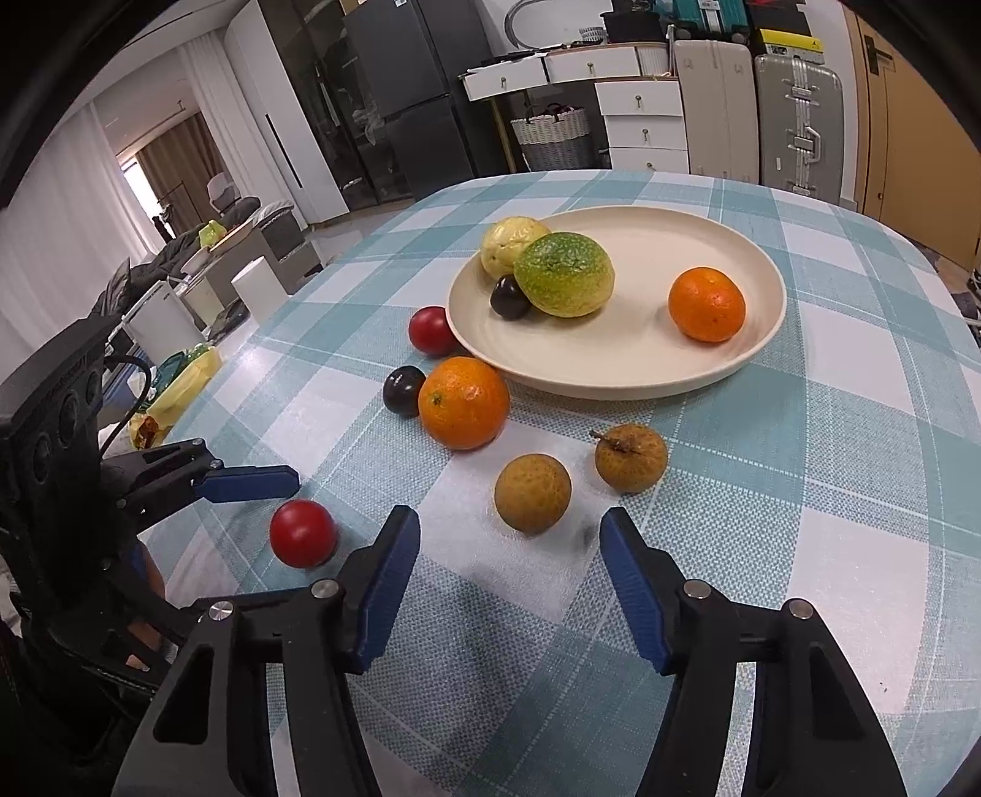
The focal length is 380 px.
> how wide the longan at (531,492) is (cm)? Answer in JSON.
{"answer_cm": 2.6}
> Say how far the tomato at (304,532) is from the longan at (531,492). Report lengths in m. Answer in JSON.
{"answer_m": 0.096}
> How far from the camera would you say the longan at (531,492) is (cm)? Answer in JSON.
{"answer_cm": 12.3}
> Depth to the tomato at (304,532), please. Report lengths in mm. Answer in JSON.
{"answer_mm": 135}
